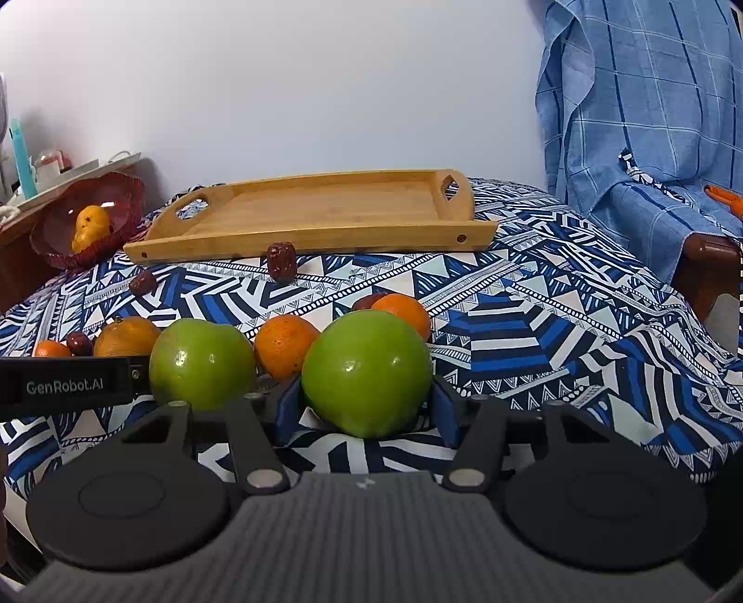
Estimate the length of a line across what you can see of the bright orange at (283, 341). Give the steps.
Real span ~ 3.4 cm
Endpoints: (268, 373), (296, 316)
Apparent span = sqrt((296 - 268)**2 + (373 - 316)**2) = 64 px
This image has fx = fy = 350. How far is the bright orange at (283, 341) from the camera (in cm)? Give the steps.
Depth = focal length * real span / apparent span = 350 * 3.4 / 64 = 18.6 cm
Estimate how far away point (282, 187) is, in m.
0.519
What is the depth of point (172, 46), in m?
0.552
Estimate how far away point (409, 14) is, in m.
0.520
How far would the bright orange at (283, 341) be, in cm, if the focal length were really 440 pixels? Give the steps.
Depth = focal length * real span / apparent span = 440 * 3.4 / 64 = 23.4 cm
